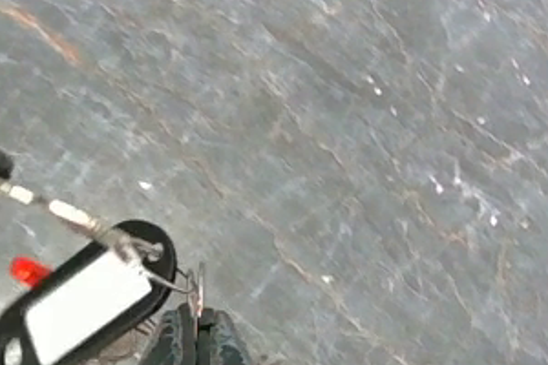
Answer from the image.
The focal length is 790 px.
Estimate the actual length of the white label @ <105, 289>.
Answer: 1.1 in
How far should the jaws open to grab the white label @ <105, 289>?
Answer: 0.5 in
